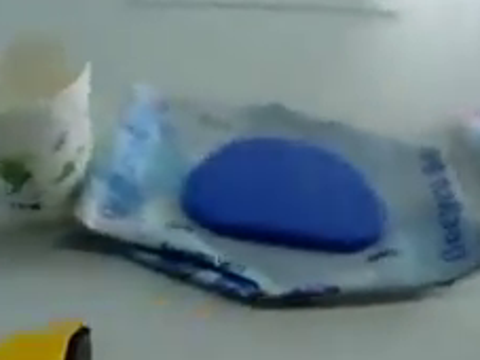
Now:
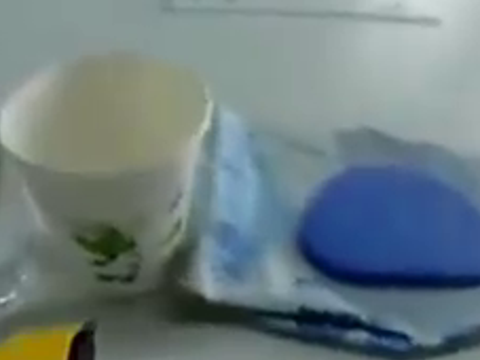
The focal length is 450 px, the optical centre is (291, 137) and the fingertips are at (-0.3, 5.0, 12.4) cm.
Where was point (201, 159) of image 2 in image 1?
[113, 123]
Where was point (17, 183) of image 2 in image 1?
out of view
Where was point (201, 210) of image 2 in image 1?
[100, 162]
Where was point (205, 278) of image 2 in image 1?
[90, 212]
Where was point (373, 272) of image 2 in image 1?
[239, 225]
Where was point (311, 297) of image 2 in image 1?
[176, 238]
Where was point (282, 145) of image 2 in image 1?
[192, 116]
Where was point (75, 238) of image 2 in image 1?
out of view
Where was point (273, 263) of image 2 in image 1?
[152, 208]
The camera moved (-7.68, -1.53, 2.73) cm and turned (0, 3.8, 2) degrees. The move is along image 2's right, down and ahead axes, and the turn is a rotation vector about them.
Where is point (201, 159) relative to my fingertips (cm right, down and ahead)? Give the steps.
Same point in image 1: (113, 123)
Lens distortion: too large to triangulate
Estimated depth: about 21.2 cm
Right of the camera = (x - centre x) * depth / focal length = (201 - 291) * 21.2 / 450 = -4.2 cm
Down from the camera = (y - centre y) * depth / focal length = (159 - 137) * 21.2 / 450 = 1.0 cm
Offset = (right, down, depth) - fingertips = (-4.2, 1.0, 21.2) - (-0.3, 5.0, 12.4) = (-3.9, -4.0, 8.8) cm
Is that point where the fingertips would close? no
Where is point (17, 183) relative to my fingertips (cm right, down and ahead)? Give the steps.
Same point in image 1: out of view, so can't triangulate
Estimated depth: about 13.3 cm
Right of the camera: about -9.4 cm
Down from the camera: about 1.6 cm
Offset = (right, down, depth) - fingertips = (-9.4, 1.6, 13.3) - (-0.3, 5.0, 12.4) = (-9.1, -3.4, 0.9) cm
Is that point where the fingertips would close? no
